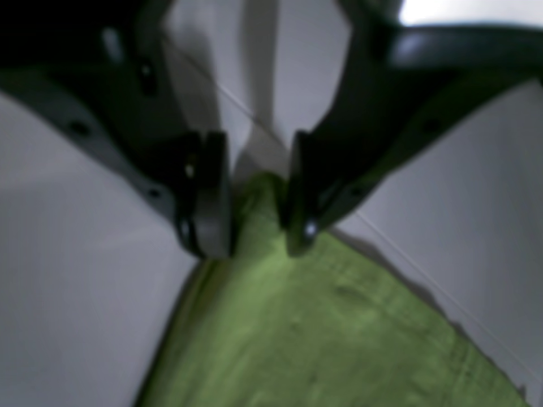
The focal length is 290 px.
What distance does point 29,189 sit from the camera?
3.26 inches

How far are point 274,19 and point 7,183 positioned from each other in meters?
0.14

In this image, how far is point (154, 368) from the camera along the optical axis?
10.0 centimetres

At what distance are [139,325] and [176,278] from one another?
0.70 inches

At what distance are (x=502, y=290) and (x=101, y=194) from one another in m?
0.34

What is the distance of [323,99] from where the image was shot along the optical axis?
0.557ft

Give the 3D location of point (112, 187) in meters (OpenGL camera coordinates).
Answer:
(-0.054, 0.005, -0.096)

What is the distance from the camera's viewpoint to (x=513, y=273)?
1.039 ft

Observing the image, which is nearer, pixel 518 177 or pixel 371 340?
pixel 371 340

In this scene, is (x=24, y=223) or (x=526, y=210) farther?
(x=526, y=210)

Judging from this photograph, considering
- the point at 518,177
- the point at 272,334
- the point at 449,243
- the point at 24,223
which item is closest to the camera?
the point at 24,223

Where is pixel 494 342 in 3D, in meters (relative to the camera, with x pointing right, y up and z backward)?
(0.191, -0.119, -0.274)

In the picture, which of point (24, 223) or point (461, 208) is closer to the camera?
point (24, 223)

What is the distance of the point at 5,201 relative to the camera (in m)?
0.08

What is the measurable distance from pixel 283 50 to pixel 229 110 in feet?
0.17

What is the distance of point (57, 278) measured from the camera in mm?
86

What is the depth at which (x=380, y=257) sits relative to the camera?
18.7 centimetres

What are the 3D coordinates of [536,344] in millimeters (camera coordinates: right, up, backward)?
(288, -154, -344)

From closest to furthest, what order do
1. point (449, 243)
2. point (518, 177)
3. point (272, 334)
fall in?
1. point (272, 334)
2. point (449, 243)
3. point (518, 177)

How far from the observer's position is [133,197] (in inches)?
3.93

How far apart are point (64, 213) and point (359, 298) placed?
14.4 cm

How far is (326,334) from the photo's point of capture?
0.15 meters

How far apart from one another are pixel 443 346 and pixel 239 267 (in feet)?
0.54
